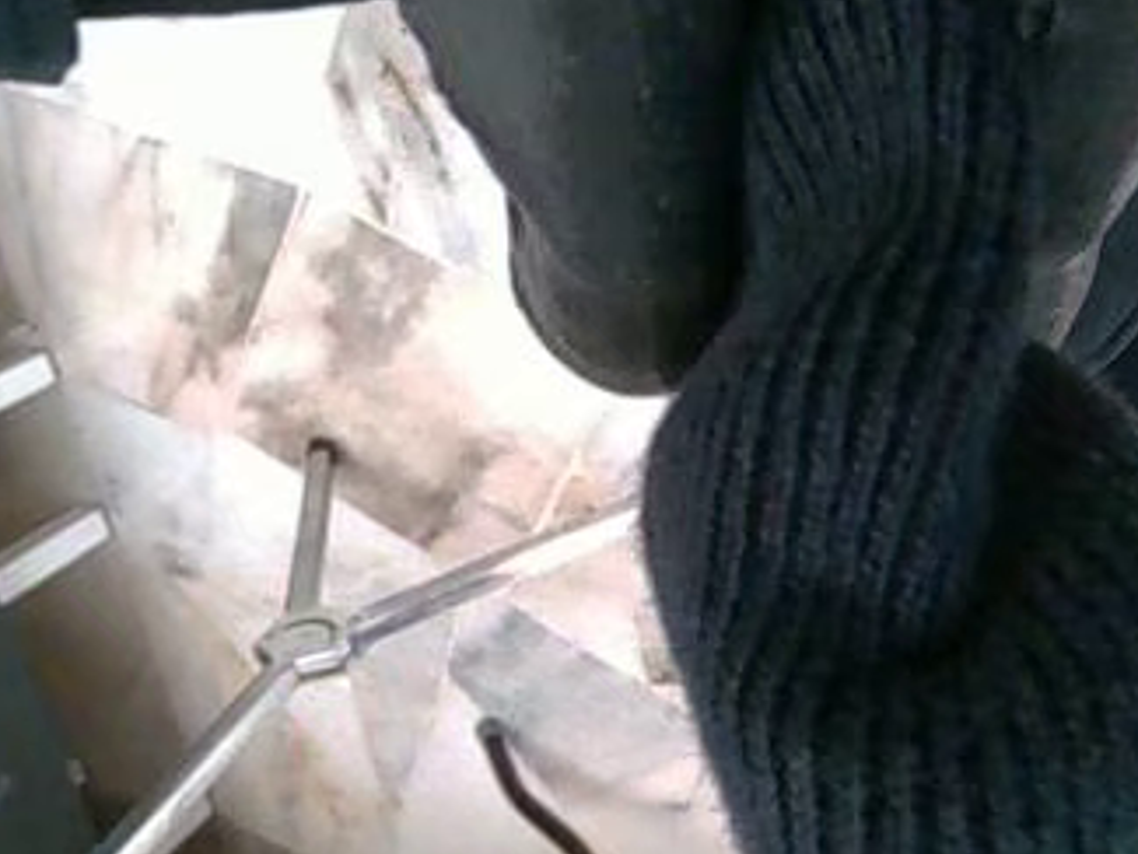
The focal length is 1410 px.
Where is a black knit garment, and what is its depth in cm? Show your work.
Location: (978, 659)
Endpoints: (653, 572), (1136, 428)
Apparent size = √((1136 − 653)² + (572 − 428)²) = 504 px
True size ≈ 2.2 cm
Distance = focal length × true size ÷ apparent size = 1410 × 2.2 ÷ 504 = 6.2 cm
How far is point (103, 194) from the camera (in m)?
1.21
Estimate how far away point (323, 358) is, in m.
1.19
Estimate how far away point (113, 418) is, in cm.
133.7
